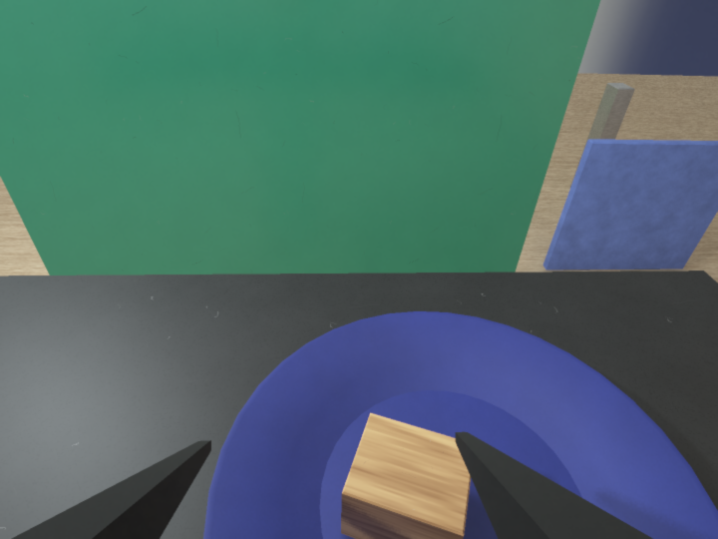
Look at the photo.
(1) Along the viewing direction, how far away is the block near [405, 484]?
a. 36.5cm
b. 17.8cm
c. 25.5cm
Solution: b
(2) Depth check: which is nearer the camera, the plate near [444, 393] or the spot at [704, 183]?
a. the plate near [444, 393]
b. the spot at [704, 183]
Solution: a
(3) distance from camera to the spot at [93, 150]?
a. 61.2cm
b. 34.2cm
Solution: a
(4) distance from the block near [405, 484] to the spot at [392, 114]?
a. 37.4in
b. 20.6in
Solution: b
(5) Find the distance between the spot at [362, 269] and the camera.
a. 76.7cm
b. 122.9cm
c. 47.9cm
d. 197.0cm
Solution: a
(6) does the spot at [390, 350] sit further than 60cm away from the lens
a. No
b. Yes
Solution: a
